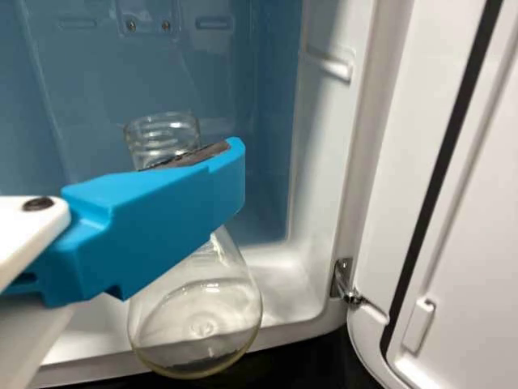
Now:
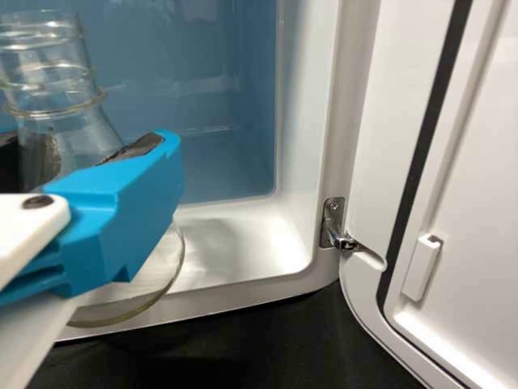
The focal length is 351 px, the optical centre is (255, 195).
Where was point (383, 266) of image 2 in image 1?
[386, 320]
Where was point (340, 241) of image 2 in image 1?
[349, 297]
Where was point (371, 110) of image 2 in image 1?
[378, 195]
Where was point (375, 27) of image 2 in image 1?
[381, 135]
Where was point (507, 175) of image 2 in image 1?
[486, 260]
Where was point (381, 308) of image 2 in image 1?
[384, 355]
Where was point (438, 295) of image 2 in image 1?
[432, 347]
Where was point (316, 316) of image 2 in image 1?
[326, 359]
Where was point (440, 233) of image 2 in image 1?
[434, 298]
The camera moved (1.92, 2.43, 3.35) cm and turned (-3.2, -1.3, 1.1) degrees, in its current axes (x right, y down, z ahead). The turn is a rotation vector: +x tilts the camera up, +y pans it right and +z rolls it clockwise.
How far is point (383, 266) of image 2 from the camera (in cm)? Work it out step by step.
Same point in image 1: (386, 320)
Lens distortion: small
Corrected for the turn = (386, 320) rotated by (3.2, 1.3, -1.1) degrees = (395, 297)
Parallax in y = 297 - 266 = 31 px
Pixels from centre = 297 - 195 = 102 px
Depth = (focal length × move down - pixels from centre × move ahead) / parallax = (351 × 2.43 - 102 × 3.35) / 31 = (852.93 - 341.7) / 31 = 511.23 / 31 = 16.5 cm
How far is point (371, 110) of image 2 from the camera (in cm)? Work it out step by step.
Same point in image 1: (378, 195)
Lens distortion: small
Corrected for the turn = (378, 195) rotated by (3.2, 1.3, -1.1) degrees = (387, 173)
Parallax in y = 173 - 110 = 63 px
Pixels from centre = 173 - 195 = -22 px
Depth = (focal length × move down - pixels from centre × move ahead) / parallax = (351 × 2.43 - (-22) × 3.35) / 63 = (852.93 - (-73.7)) / 63 = 926.63 / 63 = 14.7 cm
